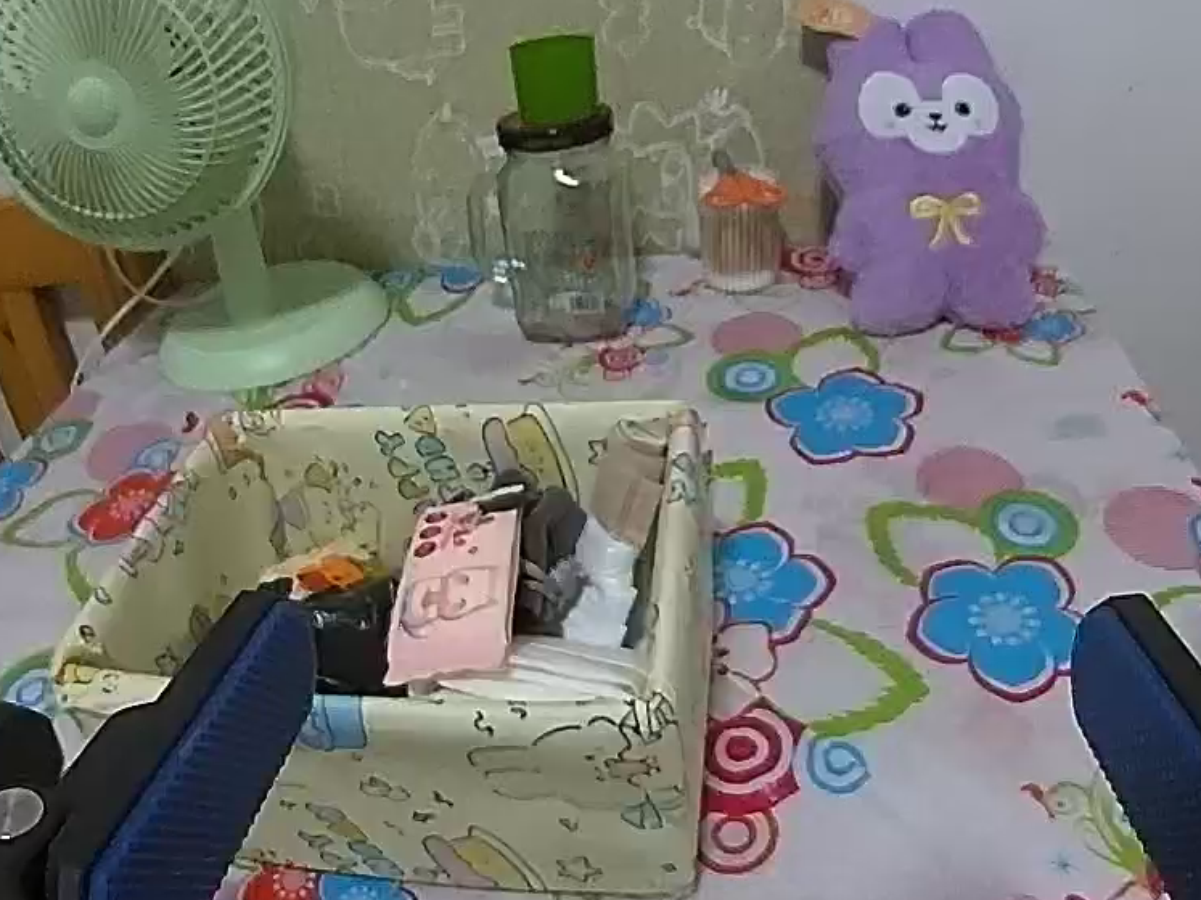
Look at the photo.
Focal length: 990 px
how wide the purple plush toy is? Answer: 0.117 m
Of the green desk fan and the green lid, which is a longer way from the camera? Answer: the green lid
